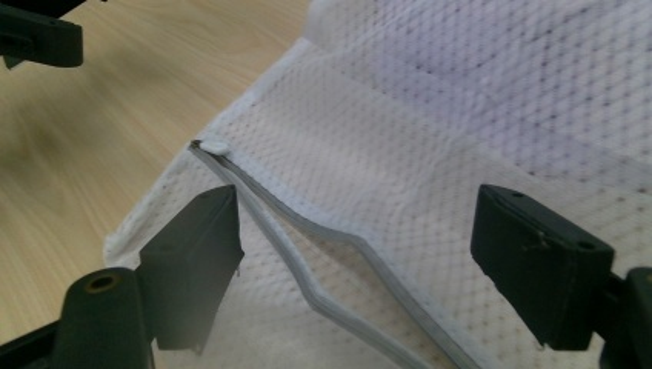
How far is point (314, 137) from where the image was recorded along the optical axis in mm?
203

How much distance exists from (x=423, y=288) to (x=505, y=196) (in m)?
0.074

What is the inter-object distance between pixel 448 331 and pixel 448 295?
1.4 cm

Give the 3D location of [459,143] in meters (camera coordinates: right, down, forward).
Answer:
(0.068, -0.021, 0.171)

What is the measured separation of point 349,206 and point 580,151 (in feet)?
0.348

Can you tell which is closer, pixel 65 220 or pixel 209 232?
pixel 209 232

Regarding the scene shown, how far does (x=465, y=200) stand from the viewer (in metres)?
0.159

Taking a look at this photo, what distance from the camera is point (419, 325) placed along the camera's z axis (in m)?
0.139

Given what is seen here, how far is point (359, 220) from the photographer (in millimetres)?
168

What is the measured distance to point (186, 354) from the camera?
159mm

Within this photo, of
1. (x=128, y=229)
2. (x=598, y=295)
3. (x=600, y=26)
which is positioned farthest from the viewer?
(x=128, y=229)

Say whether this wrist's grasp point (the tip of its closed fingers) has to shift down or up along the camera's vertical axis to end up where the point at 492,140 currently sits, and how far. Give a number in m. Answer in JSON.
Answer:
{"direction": "up", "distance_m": 0.028}

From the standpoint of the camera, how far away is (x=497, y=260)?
0.282 ft

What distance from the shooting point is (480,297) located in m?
0.141

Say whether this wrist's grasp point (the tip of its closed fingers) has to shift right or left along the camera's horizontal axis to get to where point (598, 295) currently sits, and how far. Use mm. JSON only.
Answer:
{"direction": "right", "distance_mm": 45}

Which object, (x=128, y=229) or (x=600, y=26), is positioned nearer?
(x=600, y=26)

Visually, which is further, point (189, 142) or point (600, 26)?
point (189, 142)

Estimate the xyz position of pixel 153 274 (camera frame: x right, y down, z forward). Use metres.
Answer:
(-0.033, 0.017, 0.064)

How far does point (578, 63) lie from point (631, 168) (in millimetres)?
50

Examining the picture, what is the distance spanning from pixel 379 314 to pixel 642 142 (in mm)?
126

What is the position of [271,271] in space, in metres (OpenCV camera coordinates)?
(-0.027, 0.043, 0.166)

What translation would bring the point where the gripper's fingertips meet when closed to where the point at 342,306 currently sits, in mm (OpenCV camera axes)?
(-1, 49, 39)

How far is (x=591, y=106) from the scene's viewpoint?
0.143 meters

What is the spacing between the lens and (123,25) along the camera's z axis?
32.2 centimetres

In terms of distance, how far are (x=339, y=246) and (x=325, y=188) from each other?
0.035 meters

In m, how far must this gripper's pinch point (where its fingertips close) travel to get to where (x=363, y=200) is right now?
0.063

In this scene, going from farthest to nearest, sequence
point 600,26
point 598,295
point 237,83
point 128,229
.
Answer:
point 237,83, point 128,229, point 600,26, point 598,295
